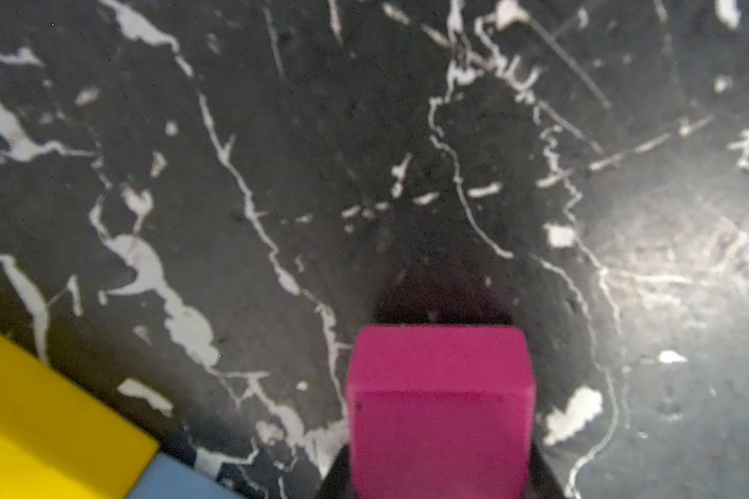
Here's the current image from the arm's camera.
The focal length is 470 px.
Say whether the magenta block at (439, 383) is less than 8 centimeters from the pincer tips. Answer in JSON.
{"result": true}
